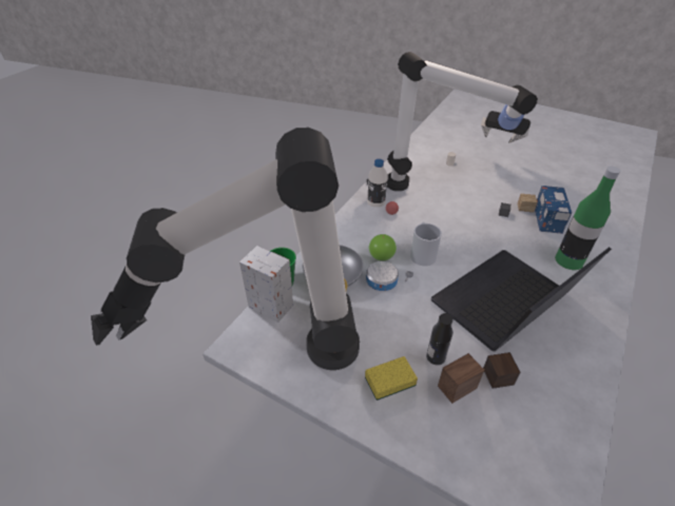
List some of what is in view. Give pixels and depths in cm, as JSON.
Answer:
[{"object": "box", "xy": [553, 210], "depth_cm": 131.9}, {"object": "bottle", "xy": [586, 224], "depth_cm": 115.4}, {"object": "block", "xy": [501, 370], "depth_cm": 96.7}]

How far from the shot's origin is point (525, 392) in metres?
0.987

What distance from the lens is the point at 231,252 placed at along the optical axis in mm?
2552

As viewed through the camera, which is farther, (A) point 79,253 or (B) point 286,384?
(A) point 79,253

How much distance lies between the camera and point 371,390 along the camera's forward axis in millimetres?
985

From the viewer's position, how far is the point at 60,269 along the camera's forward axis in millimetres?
2453

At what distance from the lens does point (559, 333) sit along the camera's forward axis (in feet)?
3.613

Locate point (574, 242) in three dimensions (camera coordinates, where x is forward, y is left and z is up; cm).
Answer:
(120.5, -62.5, 2.6)

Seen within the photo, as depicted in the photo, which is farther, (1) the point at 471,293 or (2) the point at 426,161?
(2) the point at 426,161

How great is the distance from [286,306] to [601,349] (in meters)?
0.753

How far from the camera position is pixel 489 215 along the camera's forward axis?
1.434 m

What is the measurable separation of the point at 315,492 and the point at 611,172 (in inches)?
54.80

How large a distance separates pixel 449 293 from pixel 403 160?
0.487 meters

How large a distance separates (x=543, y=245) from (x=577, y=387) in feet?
1.540

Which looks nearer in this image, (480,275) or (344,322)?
(344,322)

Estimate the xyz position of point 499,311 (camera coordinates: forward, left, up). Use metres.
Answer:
(1.134, -0.403, -0.146)

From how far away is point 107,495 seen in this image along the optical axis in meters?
1.626

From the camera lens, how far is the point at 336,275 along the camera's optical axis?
862mm
